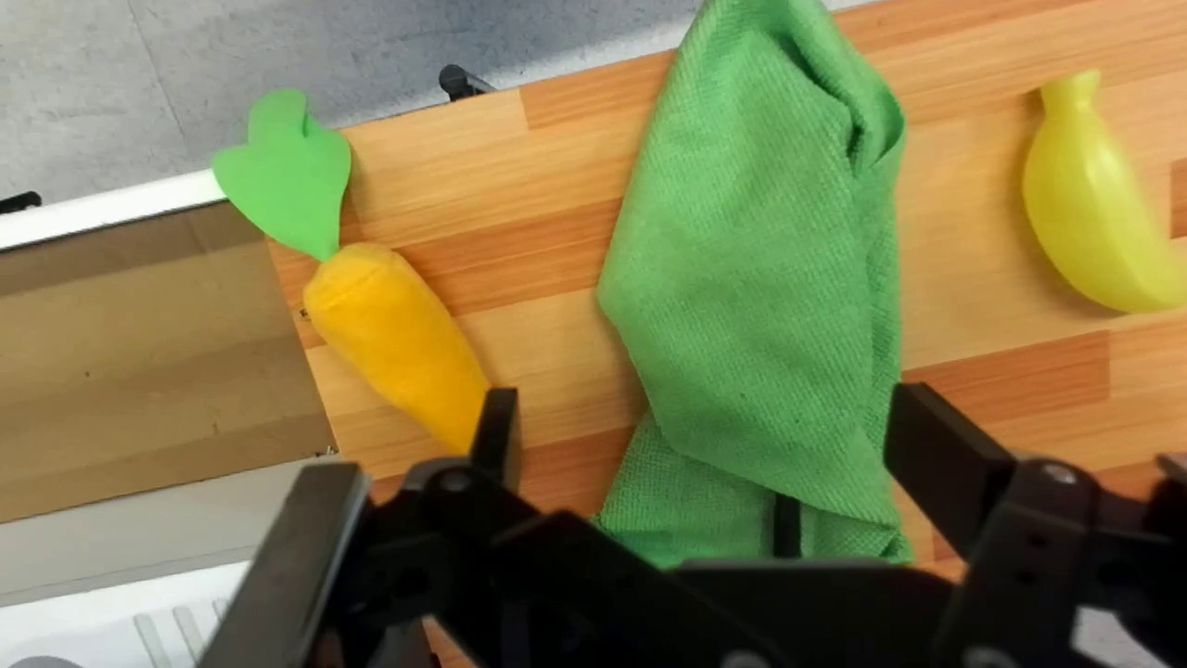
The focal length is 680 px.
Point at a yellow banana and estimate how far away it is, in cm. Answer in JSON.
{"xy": [1093, 203], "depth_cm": 23.1}
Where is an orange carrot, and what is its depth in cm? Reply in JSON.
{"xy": [399, 334], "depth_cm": 24.4}
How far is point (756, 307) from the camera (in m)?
0.257
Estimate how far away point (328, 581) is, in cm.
8.9
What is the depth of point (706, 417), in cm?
26.8
